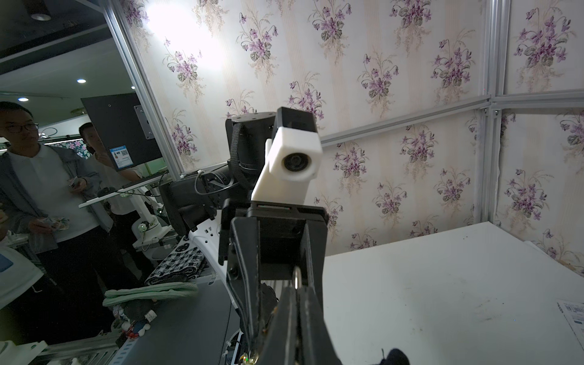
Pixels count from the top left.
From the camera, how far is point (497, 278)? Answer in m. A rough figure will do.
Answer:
About 0.51 m.
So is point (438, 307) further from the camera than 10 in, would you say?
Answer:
yep
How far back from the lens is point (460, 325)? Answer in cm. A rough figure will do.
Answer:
Point (460, 325) sits about 44 cm away.
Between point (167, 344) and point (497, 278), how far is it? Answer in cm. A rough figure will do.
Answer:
Roughly 89 cm in a straight line.
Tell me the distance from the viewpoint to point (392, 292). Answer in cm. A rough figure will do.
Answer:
I'd say 55 cm.
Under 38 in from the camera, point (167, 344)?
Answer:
yep
